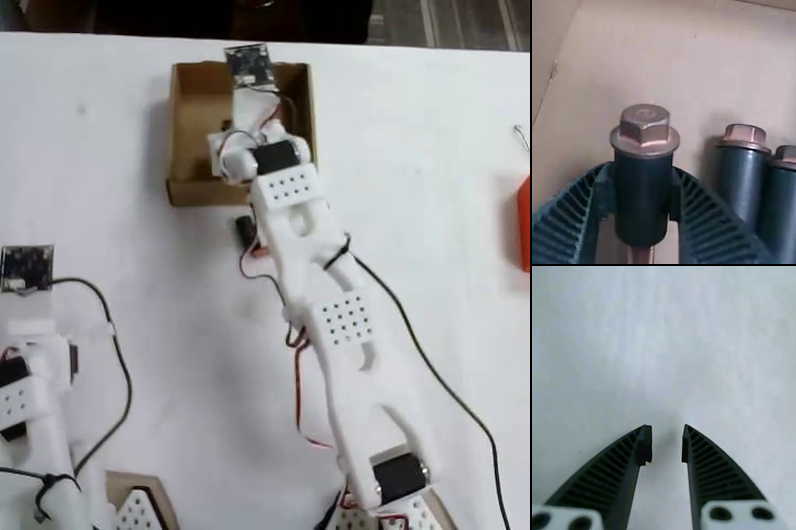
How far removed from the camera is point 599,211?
0.391 ft

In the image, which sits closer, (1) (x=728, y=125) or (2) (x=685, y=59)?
(1) (x=728, y=125)

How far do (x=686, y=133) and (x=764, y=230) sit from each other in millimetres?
51

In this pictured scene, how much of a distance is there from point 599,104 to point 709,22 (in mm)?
65

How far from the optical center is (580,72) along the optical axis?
0.168m

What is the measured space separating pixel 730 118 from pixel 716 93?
0.013 m

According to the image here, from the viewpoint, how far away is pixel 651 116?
0.112m

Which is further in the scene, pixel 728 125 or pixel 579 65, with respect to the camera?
pixel 579 65

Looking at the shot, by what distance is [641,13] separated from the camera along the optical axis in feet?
0.570

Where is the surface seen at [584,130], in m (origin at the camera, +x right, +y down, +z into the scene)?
(-0.036, -0.001, 0.161)

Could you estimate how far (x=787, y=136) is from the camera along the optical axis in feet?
0.502

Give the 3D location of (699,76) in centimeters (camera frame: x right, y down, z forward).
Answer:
(1.6, -2.5, 16.3)

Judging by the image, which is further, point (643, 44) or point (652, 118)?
point (643, 44)

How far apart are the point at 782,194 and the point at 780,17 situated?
0.276 feet

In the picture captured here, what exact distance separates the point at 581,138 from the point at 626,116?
5.5 cm

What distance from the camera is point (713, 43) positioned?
0.167m

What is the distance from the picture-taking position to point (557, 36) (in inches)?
6.44

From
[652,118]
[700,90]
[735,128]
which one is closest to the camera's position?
[652,118]

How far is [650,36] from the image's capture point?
17.0cm

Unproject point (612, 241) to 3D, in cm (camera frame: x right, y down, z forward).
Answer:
(-2.2, 4.5, 14.9)

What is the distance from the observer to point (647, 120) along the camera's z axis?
110 millimetres

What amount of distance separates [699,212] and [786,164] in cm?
4.4

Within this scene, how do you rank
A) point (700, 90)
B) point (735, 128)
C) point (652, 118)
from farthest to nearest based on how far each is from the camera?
point (700, 90), point (735, 128), point (652, 118)
